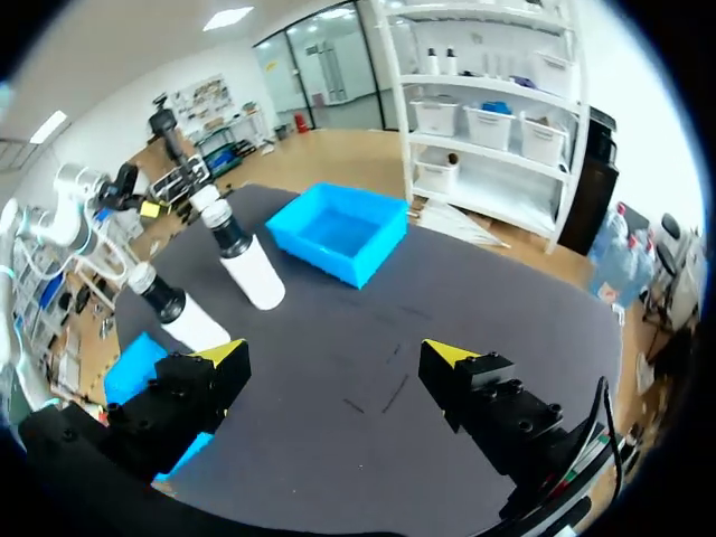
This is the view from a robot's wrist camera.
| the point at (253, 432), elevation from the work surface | 0 mm |
